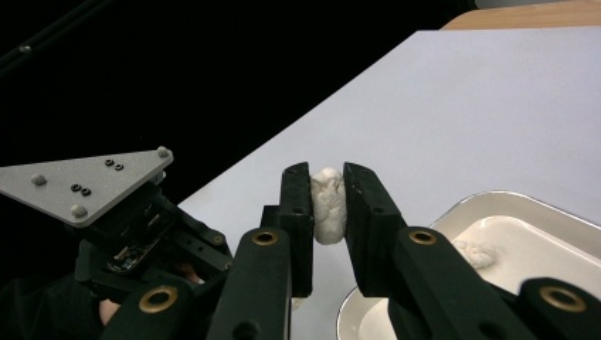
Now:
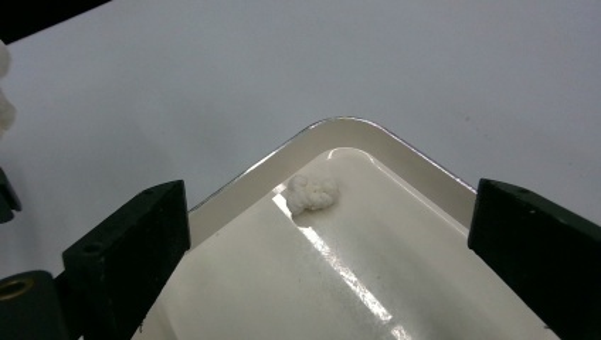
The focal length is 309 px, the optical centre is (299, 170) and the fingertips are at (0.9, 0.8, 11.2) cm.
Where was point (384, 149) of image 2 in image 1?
[534, 214]
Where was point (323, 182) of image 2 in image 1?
[481, 245]
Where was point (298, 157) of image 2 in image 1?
[455, 227]
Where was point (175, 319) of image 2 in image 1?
out of view
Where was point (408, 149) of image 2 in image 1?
[558, 212]
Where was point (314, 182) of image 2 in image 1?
[473, 245]
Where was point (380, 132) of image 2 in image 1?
[527, 200]
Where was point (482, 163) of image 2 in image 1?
out of view
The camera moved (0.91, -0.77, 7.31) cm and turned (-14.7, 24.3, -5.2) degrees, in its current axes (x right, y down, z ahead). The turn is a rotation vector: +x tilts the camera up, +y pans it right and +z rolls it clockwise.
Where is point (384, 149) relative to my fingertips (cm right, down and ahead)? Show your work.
Same point in image 1: (534, 214)
Lens distortion: small, but the point shifts too little to triangulate reliably
Estimated depth ≈ 16.1 cm
Right of the camera = (x − centre x) × depth / focal length = (384 − 299) × 16.1 / 309 = 4.4 cm
Down from the camera = (y − centre y) × depth / focal length = (149 − 170) × 16.1 / 309 = -1.1 cm
From the fingertips = (right, down, depth) − fingertips = (4.4, -1.1, 16.1) − (0.9, 0.8, 11.2) = (3.5, -1.9, 4.9) cm
Between the fingers? no
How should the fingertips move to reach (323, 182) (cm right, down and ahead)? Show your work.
Same point in image 1: (481, 245)
Lens distortion: small, but the point shifts too little to triangulate reliably
Estimated depth ≈ 15.3 cm
Right of the camera = (x − centre x) × depth / focal length = (323 − 299) × 15.3 / 309 = 1.2 cm
Down from the camera = (y − centre y) × depth / focal length = (182 − 170) × 15.3 / 309 = 0.6 cm
From the fingertips = (right, down, depth) − fingertips = (1.2, 0.6, 15.3) − (0.9, 0.8, 11.2) = (0.3, -0.2, 4.1) cm
Between the fingers? no
